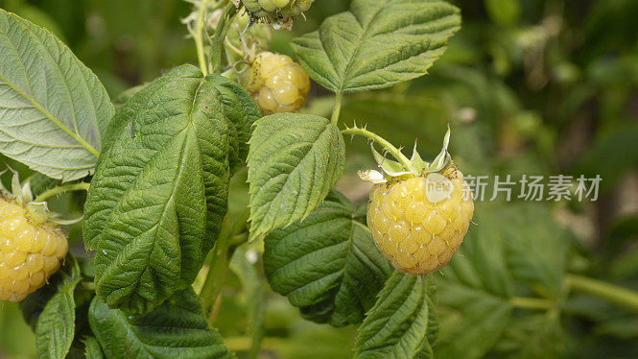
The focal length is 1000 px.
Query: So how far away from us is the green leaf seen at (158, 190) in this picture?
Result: 18.4 cm.
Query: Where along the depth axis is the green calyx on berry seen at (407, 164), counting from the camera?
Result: 19.6 cm.
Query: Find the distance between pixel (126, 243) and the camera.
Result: 18.5 cm.
